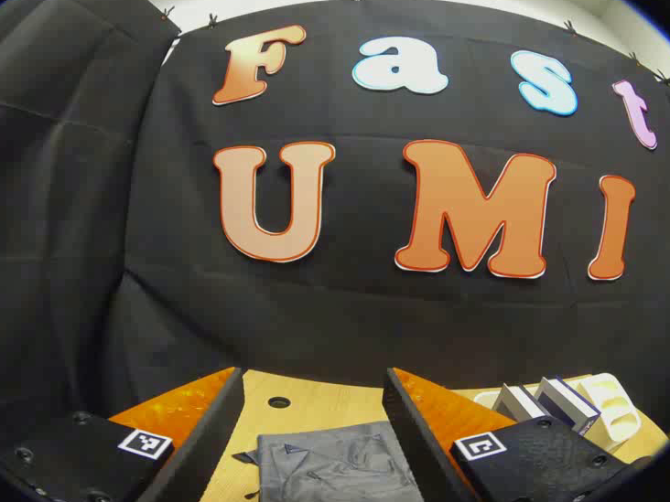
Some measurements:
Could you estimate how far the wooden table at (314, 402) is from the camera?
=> 67.6 centimetres
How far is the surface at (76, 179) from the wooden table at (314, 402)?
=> 93.9 centimetres
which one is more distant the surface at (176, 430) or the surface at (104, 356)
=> the surface at (104, 356)
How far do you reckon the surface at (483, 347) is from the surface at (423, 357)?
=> 16.9 centimetres
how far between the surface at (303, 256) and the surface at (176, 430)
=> 62.7 centimetres
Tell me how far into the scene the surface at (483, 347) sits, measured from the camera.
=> 67.1 centimetres
